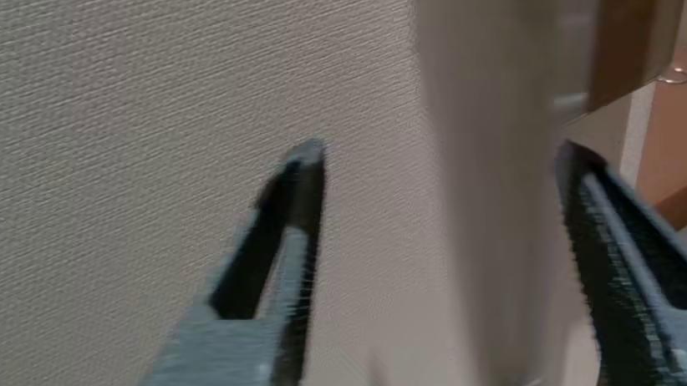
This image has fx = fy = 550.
is pixel <372, 160> closer than 30 cm to the camera
Format: JSON
Answer:
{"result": true}
Estimate the distance between the camera and pixel <60, 200>. Report lengths in centimetres. Format: JSON
Answer:
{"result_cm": 13.6}
From where this photo was taken, how far away is pixel <334, 33> (centimetres)? Format: JSON
Answer:
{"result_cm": 14.8}
How far is pixel <435, 225> from me, looking through this camera (centimetres)? Format: JSON
Answer:
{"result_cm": 20.6}
Estimate depth: pixel <357, 352>. Report lengths in centimetres. Format: JSON
Answer:
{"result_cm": 22.0}
what is distance between pixel <357, 352> and pixel <372, 160>
Report lengths in centimetres. Format: JSON
Answer:
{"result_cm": 8.6}
